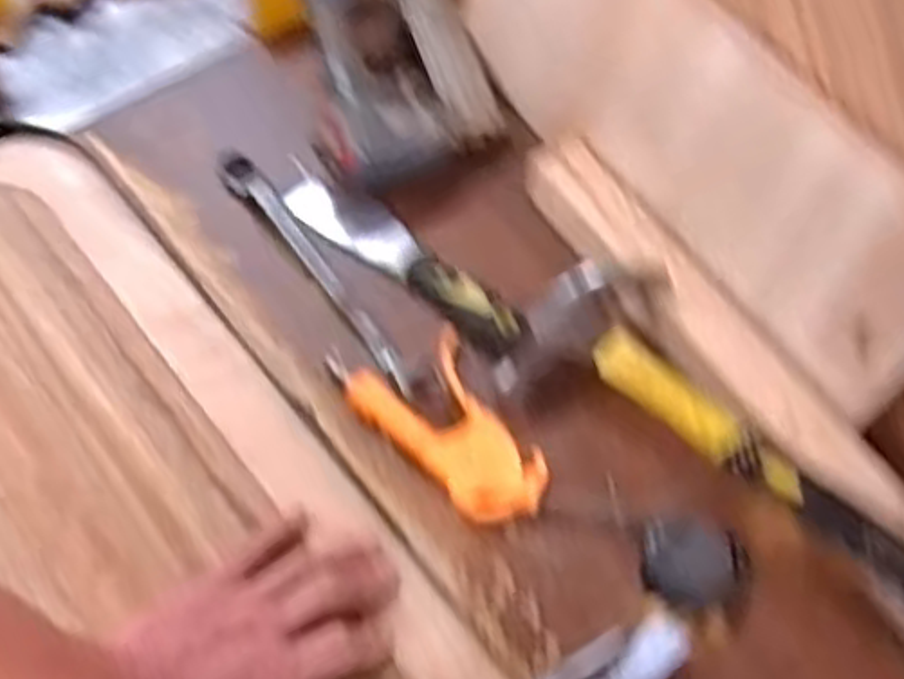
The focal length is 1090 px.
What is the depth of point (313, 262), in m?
0.759
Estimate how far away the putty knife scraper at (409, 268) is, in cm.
77.9
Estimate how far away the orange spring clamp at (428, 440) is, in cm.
70.3
